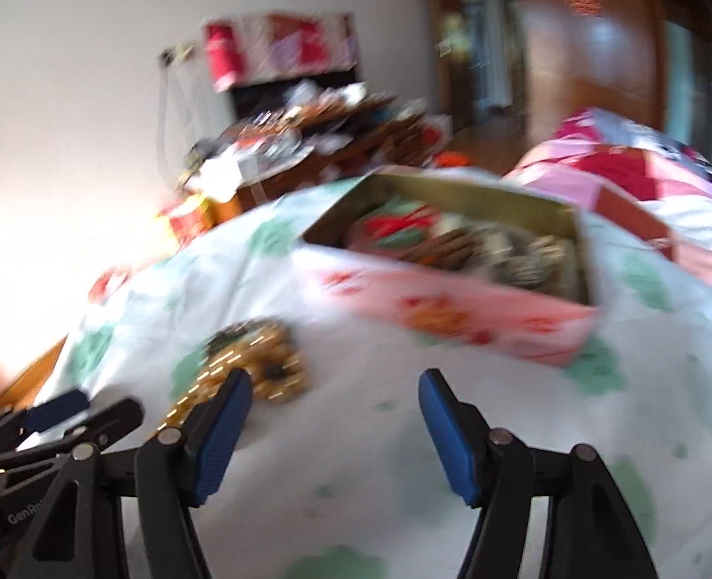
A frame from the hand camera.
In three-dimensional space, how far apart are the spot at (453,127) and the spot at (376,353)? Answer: about 333.0 centimeters
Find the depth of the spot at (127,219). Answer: about 112.4 centimeters
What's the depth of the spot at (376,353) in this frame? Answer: about 19.0 centimeters
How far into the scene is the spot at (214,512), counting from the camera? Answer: about 11.5 centimeters
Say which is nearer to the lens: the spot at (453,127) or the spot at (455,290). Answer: the spot at (455,290)
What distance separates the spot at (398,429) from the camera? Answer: about 15.0 centimeters
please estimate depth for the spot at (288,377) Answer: about 17.0 centimeters
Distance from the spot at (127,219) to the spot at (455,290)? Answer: about 146.9 centimeters
